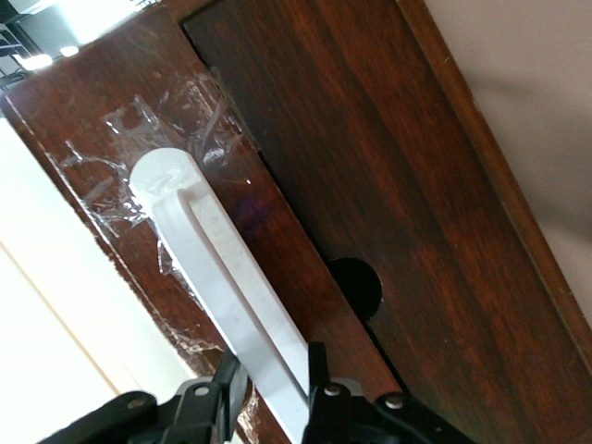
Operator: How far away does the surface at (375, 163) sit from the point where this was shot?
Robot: In this image, the depth of the surface at (375, 163) is roughly 19.8 cm.
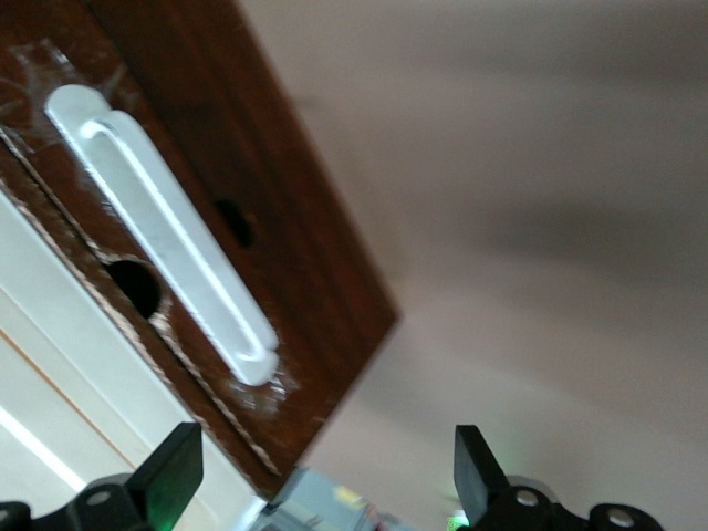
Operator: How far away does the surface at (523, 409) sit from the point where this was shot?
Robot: In this image, the depth of the surface at (523, 409) is roughly 45.4 cm.
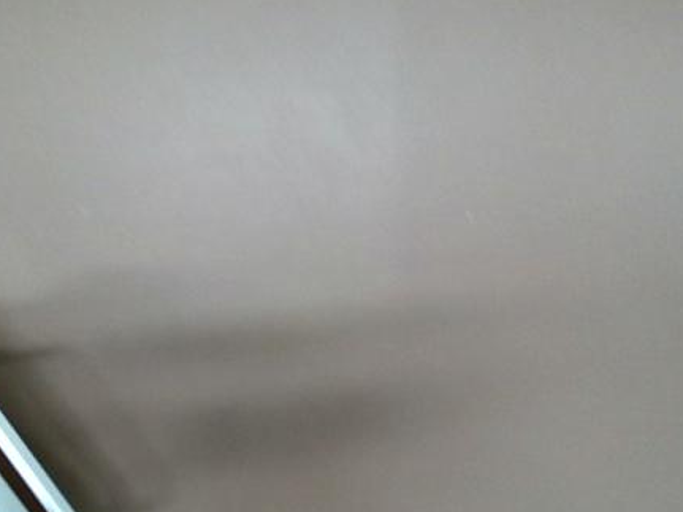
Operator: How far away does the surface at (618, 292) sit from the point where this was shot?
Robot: In this image, the depth of the surface at (618, 292) is roughly 58.3 cm.
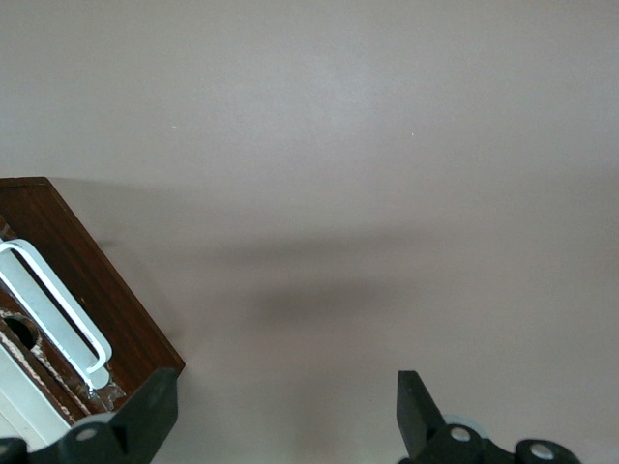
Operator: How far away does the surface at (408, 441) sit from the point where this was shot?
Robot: In this image, the depth of the surface at (408, 441) is roughly 13.3 cm.
